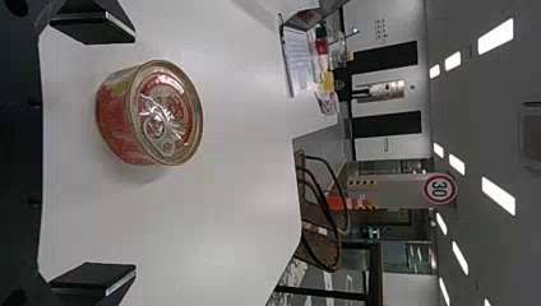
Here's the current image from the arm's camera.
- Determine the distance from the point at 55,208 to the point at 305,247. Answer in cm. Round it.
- 127 cm
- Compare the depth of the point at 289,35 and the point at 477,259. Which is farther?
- the point at 477,259
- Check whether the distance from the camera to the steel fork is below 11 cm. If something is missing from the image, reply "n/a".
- n/a
